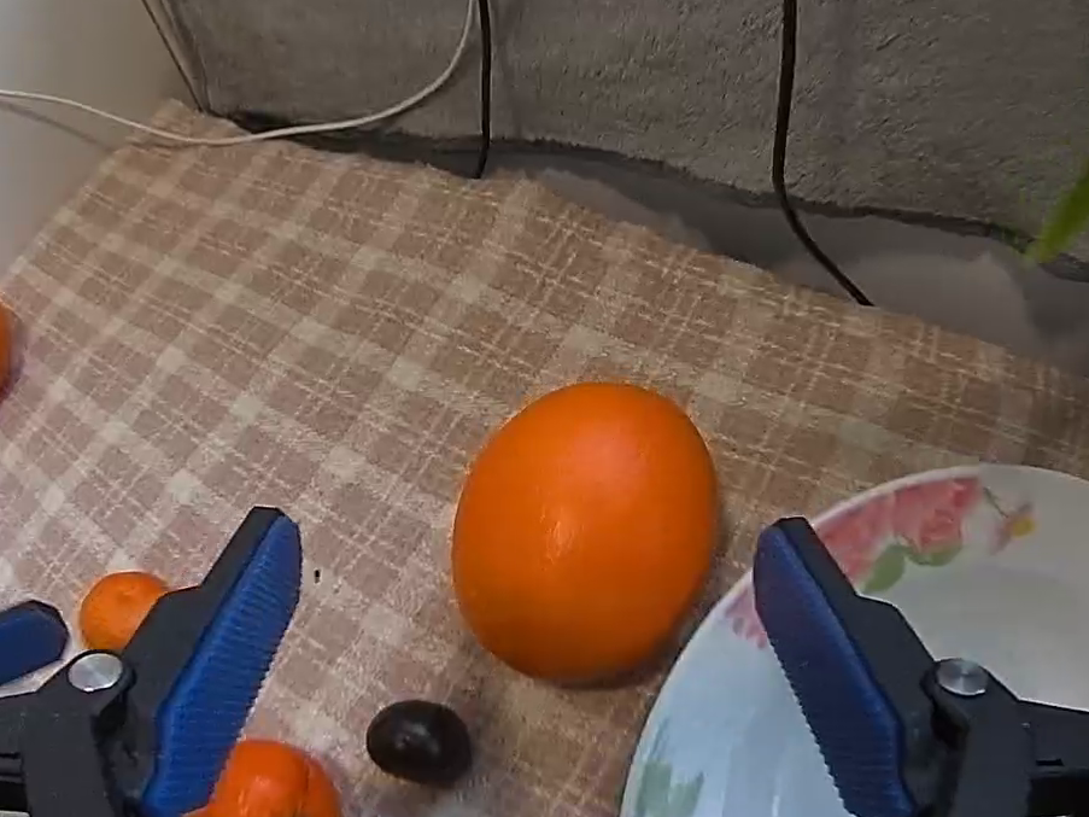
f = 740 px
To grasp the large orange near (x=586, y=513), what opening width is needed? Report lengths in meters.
0.061 m
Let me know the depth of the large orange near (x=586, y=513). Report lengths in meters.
0.158 m
